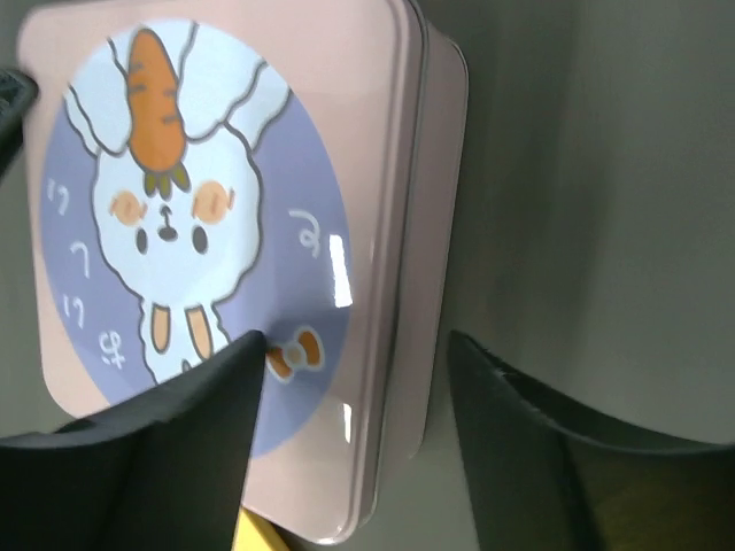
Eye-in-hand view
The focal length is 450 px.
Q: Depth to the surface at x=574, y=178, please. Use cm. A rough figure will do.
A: Maybe 15 centimeters.
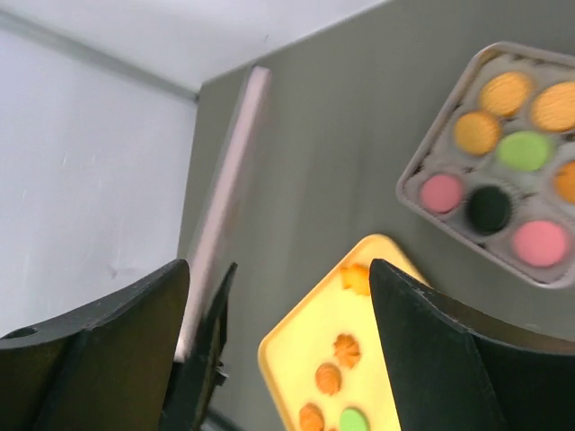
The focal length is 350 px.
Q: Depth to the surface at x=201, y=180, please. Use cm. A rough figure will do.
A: Maybe 81 centimeters.
